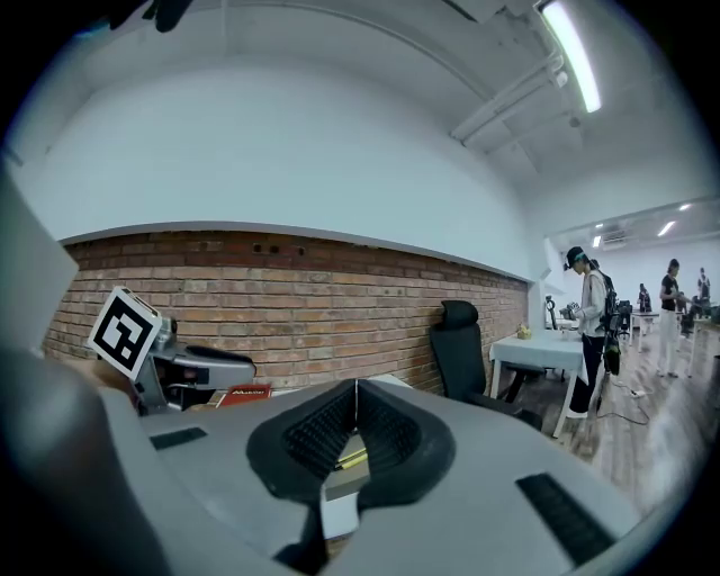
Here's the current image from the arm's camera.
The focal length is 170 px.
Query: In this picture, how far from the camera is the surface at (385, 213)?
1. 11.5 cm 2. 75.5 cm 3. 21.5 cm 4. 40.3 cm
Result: 2
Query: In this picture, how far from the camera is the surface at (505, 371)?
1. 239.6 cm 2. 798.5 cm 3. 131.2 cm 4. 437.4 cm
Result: 3
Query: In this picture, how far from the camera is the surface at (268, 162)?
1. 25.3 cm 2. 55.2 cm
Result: 2
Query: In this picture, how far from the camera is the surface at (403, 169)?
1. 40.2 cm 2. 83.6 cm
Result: 2
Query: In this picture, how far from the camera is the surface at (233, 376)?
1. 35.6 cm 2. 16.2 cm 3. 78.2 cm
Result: 2
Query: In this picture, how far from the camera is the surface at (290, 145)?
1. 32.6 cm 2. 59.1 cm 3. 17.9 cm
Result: 2
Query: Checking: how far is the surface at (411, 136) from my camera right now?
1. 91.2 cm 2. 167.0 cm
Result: 1
